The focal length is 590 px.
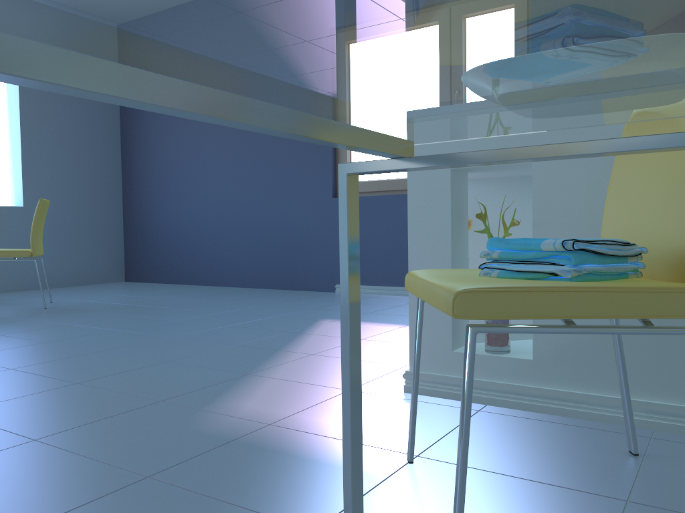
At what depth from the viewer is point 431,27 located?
353 millimetres

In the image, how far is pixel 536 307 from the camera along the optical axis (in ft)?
2.60

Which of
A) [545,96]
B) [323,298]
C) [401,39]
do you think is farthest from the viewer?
[323,298]

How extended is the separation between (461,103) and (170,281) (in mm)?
5209

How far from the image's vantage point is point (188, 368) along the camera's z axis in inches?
79.7

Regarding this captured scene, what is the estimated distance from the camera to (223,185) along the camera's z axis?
5.05 metres

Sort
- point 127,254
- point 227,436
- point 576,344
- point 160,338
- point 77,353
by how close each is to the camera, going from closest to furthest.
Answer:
point 227,436 < point 576,344 < point 77,353 < point 160,338 < point 127,254

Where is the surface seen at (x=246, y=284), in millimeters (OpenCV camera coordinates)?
(-803, 238, 4961)

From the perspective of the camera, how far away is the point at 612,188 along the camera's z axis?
3.74ft

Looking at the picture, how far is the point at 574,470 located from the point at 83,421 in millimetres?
1128

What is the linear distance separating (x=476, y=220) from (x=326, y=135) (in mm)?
1370

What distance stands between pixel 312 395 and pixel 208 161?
3.83 m

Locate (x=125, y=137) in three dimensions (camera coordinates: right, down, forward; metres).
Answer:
(-2.10, -1.16, 5.74)

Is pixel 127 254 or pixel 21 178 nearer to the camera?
pixel 21 178

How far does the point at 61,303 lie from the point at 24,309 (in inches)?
12.4

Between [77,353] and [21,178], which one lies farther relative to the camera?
[21,178]

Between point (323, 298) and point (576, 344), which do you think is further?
point (323, 298)

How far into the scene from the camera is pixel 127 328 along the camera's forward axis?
292 cm

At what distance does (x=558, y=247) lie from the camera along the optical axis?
865 millimetres

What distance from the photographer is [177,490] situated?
1.06 meters

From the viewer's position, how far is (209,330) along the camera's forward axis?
282cm

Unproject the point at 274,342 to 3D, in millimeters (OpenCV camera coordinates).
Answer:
(-284, 359, 2479)

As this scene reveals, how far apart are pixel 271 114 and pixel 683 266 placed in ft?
2.36
